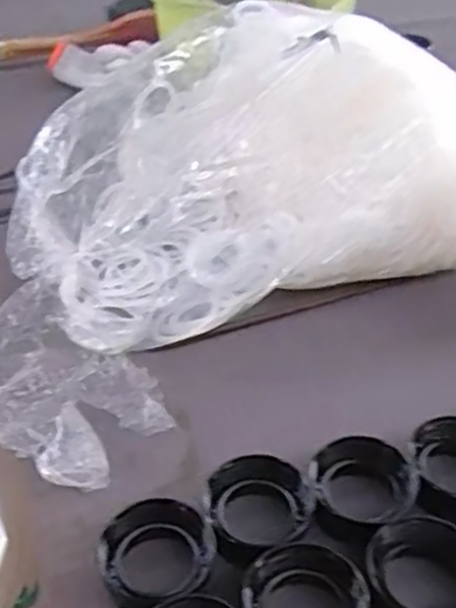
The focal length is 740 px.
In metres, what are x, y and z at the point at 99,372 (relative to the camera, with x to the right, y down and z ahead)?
(-0.097, 0.052, 0.560)

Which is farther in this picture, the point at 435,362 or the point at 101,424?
the point at 435,362

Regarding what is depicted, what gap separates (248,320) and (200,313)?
0.133 feet

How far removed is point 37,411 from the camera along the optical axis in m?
0.53

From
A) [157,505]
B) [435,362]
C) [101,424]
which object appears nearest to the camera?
[157,505]

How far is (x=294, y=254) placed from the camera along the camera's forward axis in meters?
0.58

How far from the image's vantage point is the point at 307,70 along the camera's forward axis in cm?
57.7

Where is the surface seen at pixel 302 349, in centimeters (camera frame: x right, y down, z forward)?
(6.1, 3.8, 60.5)

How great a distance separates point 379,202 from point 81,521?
1.027 ft

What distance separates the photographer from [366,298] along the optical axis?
636 mm

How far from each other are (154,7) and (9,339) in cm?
57.2

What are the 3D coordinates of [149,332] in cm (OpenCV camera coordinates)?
(-6.3, 2.3, 59.0)

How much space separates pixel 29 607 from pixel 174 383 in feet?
1.14

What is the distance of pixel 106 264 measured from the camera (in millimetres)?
630

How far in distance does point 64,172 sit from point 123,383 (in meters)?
0.18

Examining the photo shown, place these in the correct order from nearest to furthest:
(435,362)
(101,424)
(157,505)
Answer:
(157,505), (101,424), (435,362)

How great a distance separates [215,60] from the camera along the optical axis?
2.149ft

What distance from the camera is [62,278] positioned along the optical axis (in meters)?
0.58

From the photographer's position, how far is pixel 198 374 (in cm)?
57.0

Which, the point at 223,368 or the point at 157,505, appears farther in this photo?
the point at 223,368

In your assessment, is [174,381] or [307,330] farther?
[307,330]

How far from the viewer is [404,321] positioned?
0.62 meters

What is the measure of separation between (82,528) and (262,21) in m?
0.46
